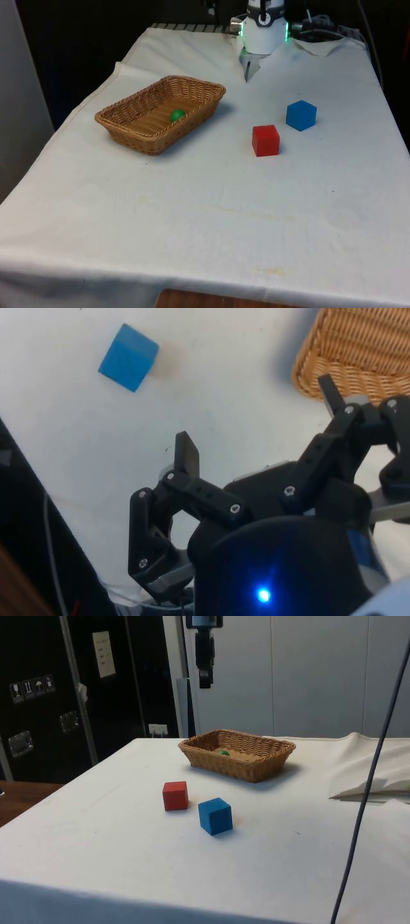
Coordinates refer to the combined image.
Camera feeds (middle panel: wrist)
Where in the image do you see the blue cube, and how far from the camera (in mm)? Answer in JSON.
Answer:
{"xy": [128, 357], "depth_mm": 447}

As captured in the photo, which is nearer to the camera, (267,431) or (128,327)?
(128,327)

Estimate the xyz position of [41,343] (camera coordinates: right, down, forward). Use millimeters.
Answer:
(-208, -158, 496)

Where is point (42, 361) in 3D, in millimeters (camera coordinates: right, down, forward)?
(-213, -140, 513)

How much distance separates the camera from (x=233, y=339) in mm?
476

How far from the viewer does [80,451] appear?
1.996ft

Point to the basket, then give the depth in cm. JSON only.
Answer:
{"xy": [358, 346], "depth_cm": 45.6}

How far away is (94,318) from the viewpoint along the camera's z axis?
0.471 meters

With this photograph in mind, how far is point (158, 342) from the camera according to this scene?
0.485 m

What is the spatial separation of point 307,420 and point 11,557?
717 millimetres

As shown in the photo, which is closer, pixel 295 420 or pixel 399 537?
pixel 295 420

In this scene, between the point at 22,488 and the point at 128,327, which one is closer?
the point at 128,327

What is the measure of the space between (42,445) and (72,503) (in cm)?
12.7

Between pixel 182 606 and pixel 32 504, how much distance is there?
1.228 ft

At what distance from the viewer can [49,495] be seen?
67.5cm

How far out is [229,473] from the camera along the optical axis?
2.021ft

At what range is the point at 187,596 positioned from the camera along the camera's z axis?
2.675 feet

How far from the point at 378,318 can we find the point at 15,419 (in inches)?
19.72

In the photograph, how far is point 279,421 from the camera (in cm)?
54.7
